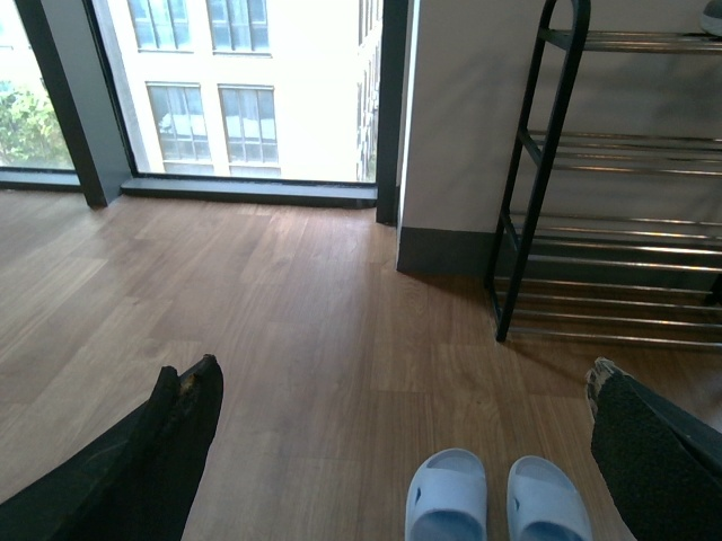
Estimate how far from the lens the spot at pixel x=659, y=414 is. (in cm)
7.8cm.

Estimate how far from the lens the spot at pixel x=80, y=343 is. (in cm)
87.0cm.

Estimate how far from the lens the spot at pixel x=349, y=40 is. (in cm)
128.9cm.

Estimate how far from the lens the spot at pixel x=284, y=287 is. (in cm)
102.1cm.

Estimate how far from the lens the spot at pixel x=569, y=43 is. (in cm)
55.4cm.

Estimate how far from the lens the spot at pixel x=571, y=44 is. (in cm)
53.9cm.

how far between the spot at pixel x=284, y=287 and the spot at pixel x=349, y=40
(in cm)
76.9cm.

